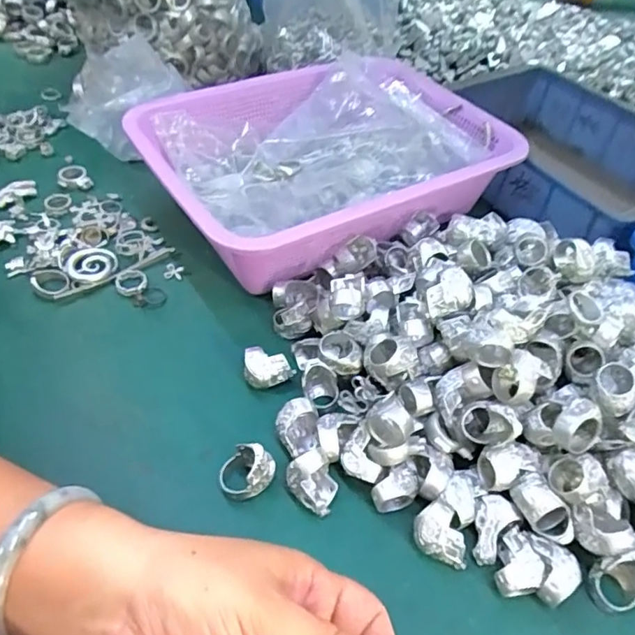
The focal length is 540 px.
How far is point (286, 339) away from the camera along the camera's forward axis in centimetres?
40.7

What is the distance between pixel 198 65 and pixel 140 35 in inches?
2.48

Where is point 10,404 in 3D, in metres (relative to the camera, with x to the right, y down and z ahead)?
(-0.203, 0.057, 0.357)

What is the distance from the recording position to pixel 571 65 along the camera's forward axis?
0.673 metres

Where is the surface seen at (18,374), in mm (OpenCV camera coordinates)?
(-207, 40, 375)

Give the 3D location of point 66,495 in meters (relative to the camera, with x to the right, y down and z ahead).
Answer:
(-0.110, 0.078, 0.236)

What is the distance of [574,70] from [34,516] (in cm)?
72.1

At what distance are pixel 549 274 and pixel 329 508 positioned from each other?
0.215 metres

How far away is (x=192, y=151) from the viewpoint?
0.485 m

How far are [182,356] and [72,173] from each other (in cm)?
24.4

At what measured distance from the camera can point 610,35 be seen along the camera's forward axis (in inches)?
31.73

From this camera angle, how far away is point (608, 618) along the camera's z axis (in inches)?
11.35

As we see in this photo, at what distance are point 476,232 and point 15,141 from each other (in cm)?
46.8

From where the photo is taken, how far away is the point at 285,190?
1.536 feet

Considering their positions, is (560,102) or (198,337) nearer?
(198,337)

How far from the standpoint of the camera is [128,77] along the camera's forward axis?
536 millimetres

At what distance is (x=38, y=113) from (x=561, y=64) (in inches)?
24.38

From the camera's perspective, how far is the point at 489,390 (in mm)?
327

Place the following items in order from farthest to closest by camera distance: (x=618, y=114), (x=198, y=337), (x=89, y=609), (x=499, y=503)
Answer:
(x=618, y=114) > (x=198, y=337) > (x=499, y=503) > (x=89, y=609)

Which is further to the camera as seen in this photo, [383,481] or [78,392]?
[78,392]

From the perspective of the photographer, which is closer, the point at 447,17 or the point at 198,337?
the point at 198,337

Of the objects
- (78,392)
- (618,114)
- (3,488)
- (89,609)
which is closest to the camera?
(89,609)

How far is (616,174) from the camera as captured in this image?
22.71 inches
